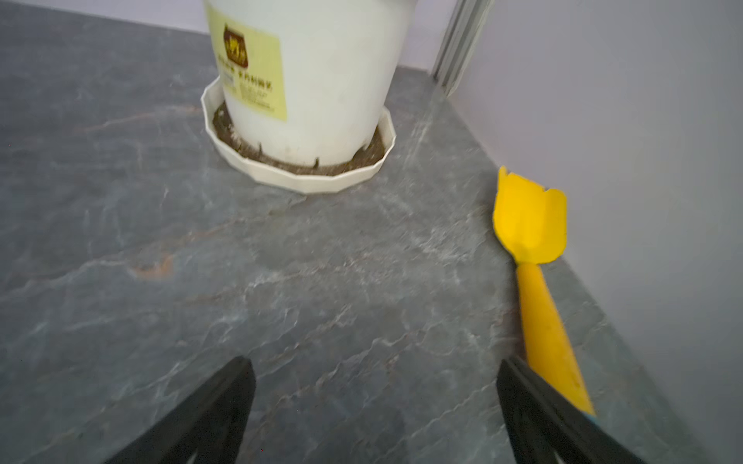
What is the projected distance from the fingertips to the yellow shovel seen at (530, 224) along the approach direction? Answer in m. 0.151
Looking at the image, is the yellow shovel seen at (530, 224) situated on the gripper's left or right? right
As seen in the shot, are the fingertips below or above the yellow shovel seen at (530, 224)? below
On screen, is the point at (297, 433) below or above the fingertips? below
